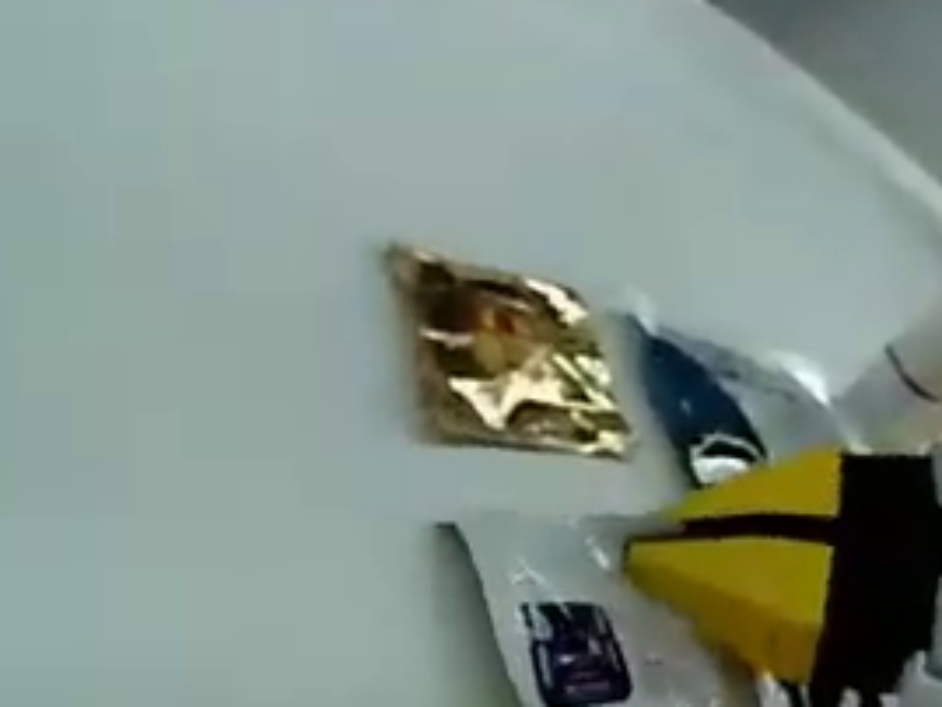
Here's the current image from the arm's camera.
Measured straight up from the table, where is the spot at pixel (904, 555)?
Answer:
0.052m
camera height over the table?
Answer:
0.114m
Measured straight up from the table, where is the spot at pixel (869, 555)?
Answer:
0.047m
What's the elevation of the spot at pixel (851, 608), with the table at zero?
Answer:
0.043m
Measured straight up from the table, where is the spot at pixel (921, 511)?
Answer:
0.056m
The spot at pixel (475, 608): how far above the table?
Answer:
0.000m
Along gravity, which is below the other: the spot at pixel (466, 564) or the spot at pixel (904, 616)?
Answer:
the spot at pixel (466, 564)
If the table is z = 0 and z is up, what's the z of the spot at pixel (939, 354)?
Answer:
0.050m
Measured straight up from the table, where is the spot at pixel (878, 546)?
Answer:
0.049m
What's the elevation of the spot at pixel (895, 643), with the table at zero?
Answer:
0.047m
